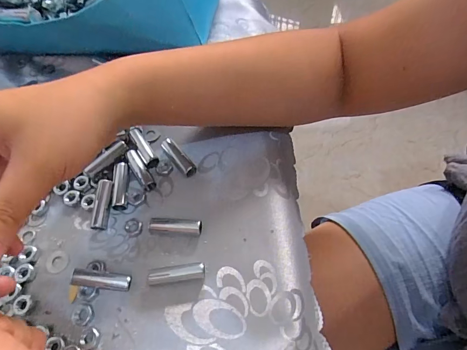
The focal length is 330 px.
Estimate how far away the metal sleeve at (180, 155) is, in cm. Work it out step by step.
Opposite edges: (162, 141), (193, 174)
Real size ≈ 3.9 cm
Size in the image = √((193 - 162)² + (174 - 141)²) = 45 px
Depth = focal length · real size / size in the image = 330 · 3.9 / 45 = 28.6 cm
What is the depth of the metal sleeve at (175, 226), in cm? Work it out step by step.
Opposite edges: (148, 223), (202, 228)
Real size ≈ 4.0 cm
Size in the image = √((202 - 148)² + (228 - 223)²) = 54 px
Depth = focal length · real size / size in the image = 330 · 4.0 / 54 = 24.4 cm
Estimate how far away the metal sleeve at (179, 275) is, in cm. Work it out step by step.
Opposite edges: (147, 278), (204, 269)
Real size ≈ 4.1 cm
Size in the image = √((204 - 147)² + (278 - 269)²) = 58 px
Depth = focal length · real size / size in the image = 330 · 4.1 / 58 = 23.3 cm
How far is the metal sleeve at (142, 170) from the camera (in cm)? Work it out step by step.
Opposite edges: (128, 150), (152, 189)
Real size ≈ 3.8 cm
Size in the image = √((152 - 128)² + (189 - 150)²) = 46 px
Depth = focal length · real size / size in the image = 330 · 3.8 / 46 = 27.3 cm
